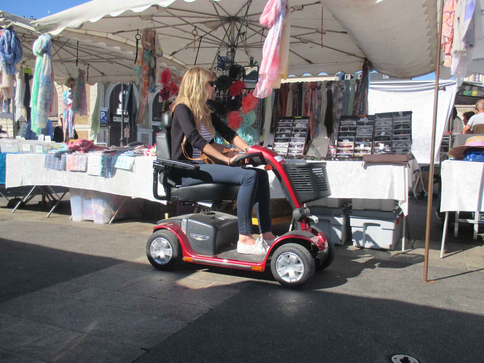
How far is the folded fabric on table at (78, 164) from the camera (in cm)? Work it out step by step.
Opposite edges: (65, 163), (87, 163)
Actual size: about 31.2 cm
Size in pixels = 87 - 65 = 22 px
Focal length: about 400 px
Depth = focal length * actual size / size in pixels = 400 * 31.2 / 22 = 567.3 cm
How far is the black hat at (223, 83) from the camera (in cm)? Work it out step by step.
Opposite edges: (215, 82), (231, 82)
Actual size: about 25.9 cm
Size in pixels = 231 - 215 = 16 px
Depth = focal length * actual size / size in pixels = 400 * 25.9 / 16 = 647.5 cm
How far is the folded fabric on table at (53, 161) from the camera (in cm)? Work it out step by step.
Opposite edges: (44, 162), (65, 162)
Actual size: about 32.0 cm
Size in pixels = 65 - 44 = 21 px
Depth = focal length * actual size / size in pixels = 400 * 32.0 / 21 = 609.5 cm
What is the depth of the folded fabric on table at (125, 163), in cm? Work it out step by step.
Opposite edges: (115, 161), (133, 164)
Actual size: about 24.7 cm
Size in pixels = sqrt((133 - 115)^2 + (164 - 161)^2) = 18 px
Depth = focal length * actual size / size in pixels = 400 * 24.7 / 18 = 548.9 cm
